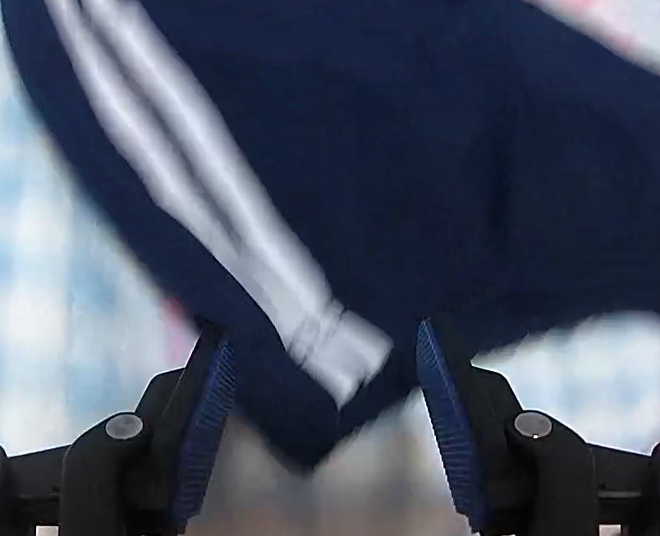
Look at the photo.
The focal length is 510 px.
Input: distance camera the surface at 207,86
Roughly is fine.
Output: 17 cm
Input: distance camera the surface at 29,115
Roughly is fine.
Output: 15 cm
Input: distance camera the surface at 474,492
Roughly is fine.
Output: 7 cm
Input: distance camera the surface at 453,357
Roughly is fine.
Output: 10 cm
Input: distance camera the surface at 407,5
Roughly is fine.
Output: 22 cm
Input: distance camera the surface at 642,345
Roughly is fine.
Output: 20 cm
